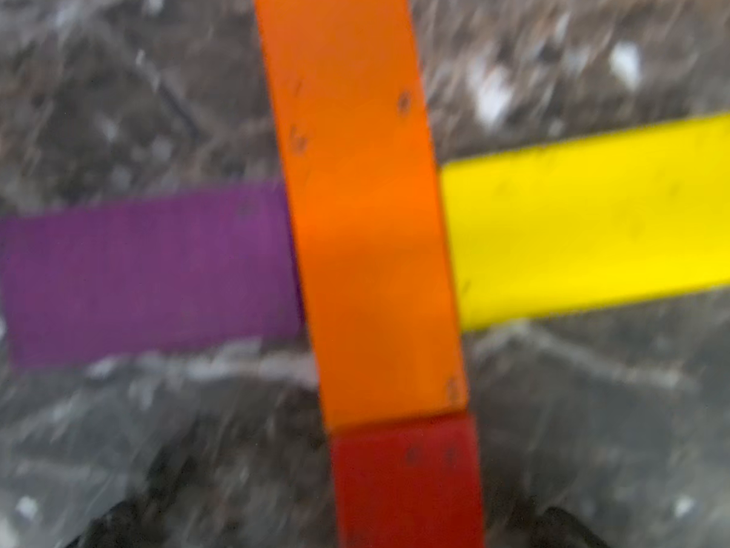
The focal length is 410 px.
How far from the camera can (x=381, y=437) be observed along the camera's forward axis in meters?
0.080

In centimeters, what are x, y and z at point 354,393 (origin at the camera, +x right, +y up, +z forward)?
(-0.3, -2.2, 8.0)

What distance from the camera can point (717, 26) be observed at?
0.101 m

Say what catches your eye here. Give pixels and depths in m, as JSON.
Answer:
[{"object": "red bar", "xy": [409, 541], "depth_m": 0.081}, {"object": "orange bar", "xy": [357, 196], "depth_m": 0.079}, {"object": "yellow bar", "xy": [603, 215], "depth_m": 0.083}, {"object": "purple bar", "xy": [144, 270], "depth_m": 0.076}]

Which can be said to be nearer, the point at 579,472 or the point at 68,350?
the point at 68,350

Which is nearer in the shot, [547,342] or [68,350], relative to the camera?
[68,350]

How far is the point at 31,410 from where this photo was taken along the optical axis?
0.285ft

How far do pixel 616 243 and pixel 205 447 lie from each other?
0.096 metres

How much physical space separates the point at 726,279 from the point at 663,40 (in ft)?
0.168

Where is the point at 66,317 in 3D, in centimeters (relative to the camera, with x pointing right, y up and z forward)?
(-5.9, -0.8, 7.4)

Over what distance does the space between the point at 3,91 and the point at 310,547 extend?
0.397 feet

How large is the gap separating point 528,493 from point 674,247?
5.9 cm

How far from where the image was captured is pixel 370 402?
80 millimetres

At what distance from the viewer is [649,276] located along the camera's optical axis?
0.084m

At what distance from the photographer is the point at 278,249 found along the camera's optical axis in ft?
0.257

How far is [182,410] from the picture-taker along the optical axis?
0.296ft

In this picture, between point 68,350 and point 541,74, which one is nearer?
point 68,350

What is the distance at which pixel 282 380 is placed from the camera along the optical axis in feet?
0.303
